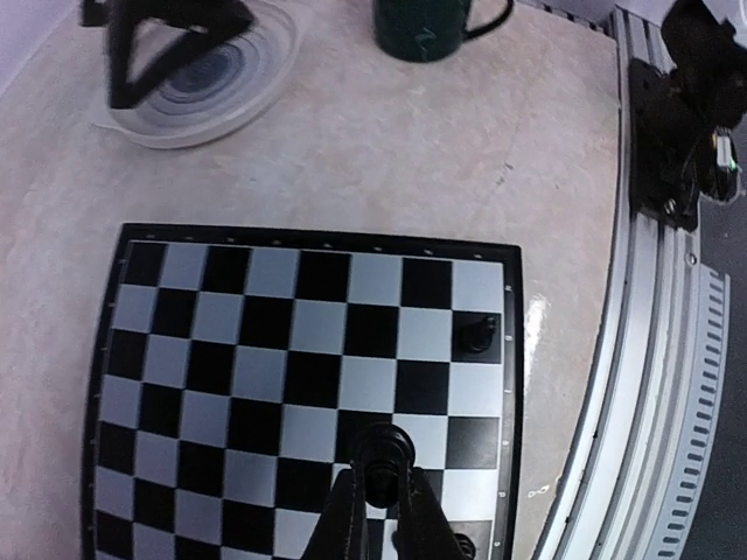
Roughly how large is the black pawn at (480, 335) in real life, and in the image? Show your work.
Real span ≈ 2.5 cm
Endpoints: (459, 345), (497, 328)
Apparent span = √((497 - 459)² + (345 - 328)²) = 42 px
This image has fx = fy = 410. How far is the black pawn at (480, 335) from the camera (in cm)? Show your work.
Depth = focal length · real span / apparent span = 410 · 2.5 / 42 = 24.4 cm
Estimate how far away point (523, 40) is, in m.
0.344
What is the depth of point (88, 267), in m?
0.270
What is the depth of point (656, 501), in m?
0.216
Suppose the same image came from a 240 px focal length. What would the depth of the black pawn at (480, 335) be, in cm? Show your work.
Depth = focal length · real span / apparent span = 240 · 2.5 / 42 = 14.3 cm
